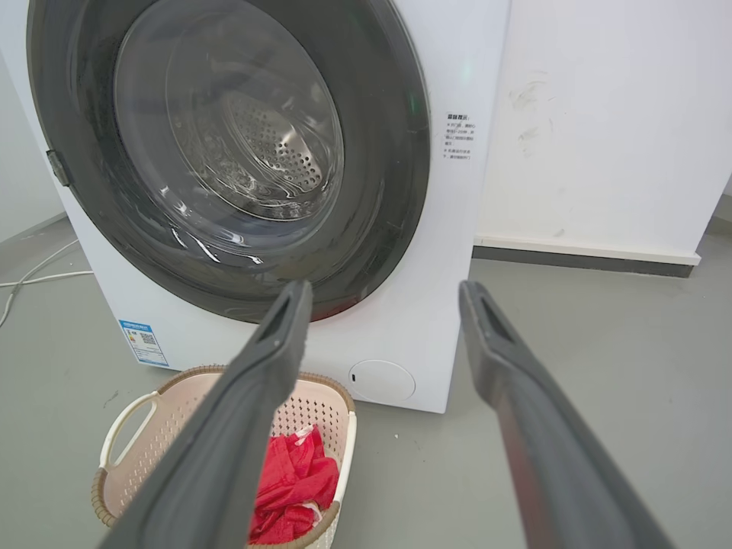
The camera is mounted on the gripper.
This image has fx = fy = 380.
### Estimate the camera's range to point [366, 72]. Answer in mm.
The depth is 346 millimeters.

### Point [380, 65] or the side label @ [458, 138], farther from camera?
the side label @ [458, 138]

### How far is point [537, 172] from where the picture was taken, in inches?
About 38.4 inches.

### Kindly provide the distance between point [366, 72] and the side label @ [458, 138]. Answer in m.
My estimate is 0.121 meters.

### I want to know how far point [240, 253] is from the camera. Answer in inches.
Close to 21.5 inches.

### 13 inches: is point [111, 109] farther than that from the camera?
Yes.

